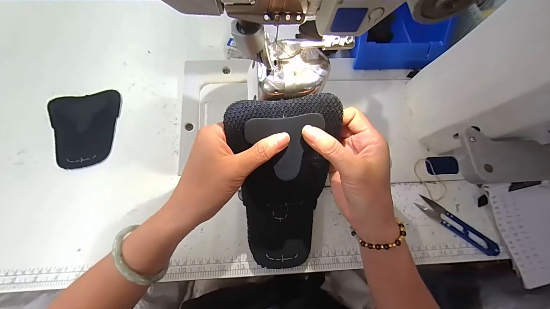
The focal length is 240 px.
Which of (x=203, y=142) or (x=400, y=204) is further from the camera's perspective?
(x=400, y=204)

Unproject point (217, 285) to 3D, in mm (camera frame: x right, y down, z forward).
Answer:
(-110, 250, 449)

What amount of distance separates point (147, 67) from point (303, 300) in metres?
0.48

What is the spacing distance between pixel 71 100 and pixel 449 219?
2.052 ft

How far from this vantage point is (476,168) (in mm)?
278

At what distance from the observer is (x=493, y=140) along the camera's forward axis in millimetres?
287

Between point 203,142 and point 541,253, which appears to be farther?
point 541,253

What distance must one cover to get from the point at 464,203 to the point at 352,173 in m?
0.28

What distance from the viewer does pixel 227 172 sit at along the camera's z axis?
0.642 feet

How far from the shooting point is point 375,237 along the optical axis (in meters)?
0.23

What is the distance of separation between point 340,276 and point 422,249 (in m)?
0.17

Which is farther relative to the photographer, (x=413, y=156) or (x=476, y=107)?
(x=413, y=156)

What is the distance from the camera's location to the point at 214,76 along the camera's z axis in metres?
0.40

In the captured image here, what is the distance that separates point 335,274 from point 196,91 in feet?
1.38

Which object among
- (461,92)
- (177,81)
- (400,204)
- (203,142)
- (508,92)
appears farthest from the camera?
(177,81)

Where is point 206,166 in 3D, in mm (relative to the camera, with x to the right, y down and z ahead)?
(-56, 10, 195)

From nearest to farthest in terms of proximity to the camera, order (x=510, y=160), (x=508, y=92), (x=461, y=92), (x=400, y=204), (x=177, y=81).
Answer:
(x=508, y=92) < (x=510, y=160) < (x=461, y=92) < (x=400, y=204) < (x=177, y=81)

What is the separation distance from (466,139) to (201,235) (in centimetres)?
36.5

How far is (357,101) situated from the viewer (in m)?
0.40

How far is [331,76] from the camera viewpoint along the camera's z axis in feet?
1.35

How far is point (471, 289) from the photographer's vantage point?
44.8cm

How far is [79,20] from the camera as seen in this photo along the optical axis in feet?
1.44

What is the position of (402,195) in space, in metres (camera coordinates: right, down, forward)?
(0.197, 0.064, 0.364)
